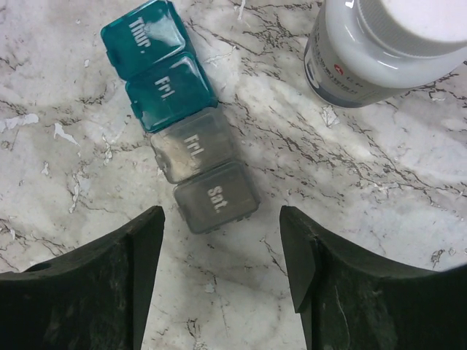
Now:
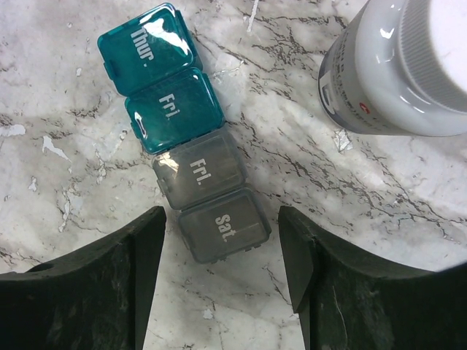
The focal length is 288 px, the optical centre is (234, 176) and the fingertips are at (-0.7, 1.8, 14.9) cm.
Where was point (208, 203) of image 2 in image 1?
[202, 176]
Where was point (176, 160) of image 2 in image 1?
[172, 137]
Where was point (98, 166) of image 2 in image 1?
[105, 149]
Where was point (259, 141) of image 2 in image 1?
[252, 120]
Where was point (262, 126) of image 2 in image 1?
[254, 105]
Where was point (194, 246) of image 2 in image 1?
[189, 217]
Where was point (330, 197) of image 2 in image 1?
[321, 170]
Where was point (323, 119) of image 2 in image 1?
[311, 96]
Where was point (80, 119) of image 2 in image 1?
[88, 107]
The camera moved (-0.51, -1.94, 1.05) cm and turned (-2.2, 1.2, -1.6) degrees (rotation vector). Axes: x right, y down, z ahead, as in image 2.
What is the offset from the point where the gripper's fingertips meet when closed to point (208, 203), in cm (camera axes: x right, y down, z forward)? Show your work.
Same point in image 1: (202, 176)
Lens distortion: small
Without the rotation = (202, 176) rotated by (2.2, -1.2, 1.6) degrees = (196, 164)
Shift in y = 164 - 203 = -39 px
Pixels from centre = 164 - 176 = -12 px
Depth = (focal length * move down - pixels from centre * move ahead) / shift = (288 * (-1.94) - (-12) * 1.05) / (-39) = (-558.72 - (-12.6)) / (-39) = -546.12 / (-39) = 14.0 cm
Right of the camera = (x - centre x) * depth / focal length = (208 - 234) * 14.0 / 288 = -1.3 cm
Down from the camera = (y - centre y) * depth / focal length = (203 - 176) * 14.0 / 288 = 1.3 cm
From the fingertips = (right, down, depth) - fingertips = (-1.3, 1.3, 14.0) - (-0.7, 1.8, 14.9) = (-0.6, -0.5, -0.9) cm
Between the fingers? maybe
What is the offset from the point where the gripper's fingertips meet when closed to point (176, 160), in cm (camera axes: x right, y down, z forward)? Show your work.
Same point in image 1: (172, 137)
Lens distortion: small
Without the rotation = (172, 137) rotated by (2.2, -1.2, 1.6) degrees = (167, 124)
Shift in y = 124 - 160 = -36 px
Pixels from centre = 124 - 176 = -52 px
Depth = (focal length * move down - pixels from centre * move ahead) / shift = (288 * (-1.94) - (-52) * 1.05) / (-36) = (-558.72 - (-54.6)) / (-36) = -504.12 / (-36) = 14.0 cm
Right of the camera = (x - centre x) * depth / focal length = (176 - 234) * 14.0 / 288 = -2.8 cm
Down from the camera = (y - centre y) * depth / focal length = (160 - 176) * 14.0 / 288 = -0.8 cm
From the fingertips = (right, down, depth) - fingertips = (-2.8, -0.8, 14.0) - (-0.7, 1.8, 14.9) = (-2.1, -2.6, -0.9) cm
Between the fingers? no
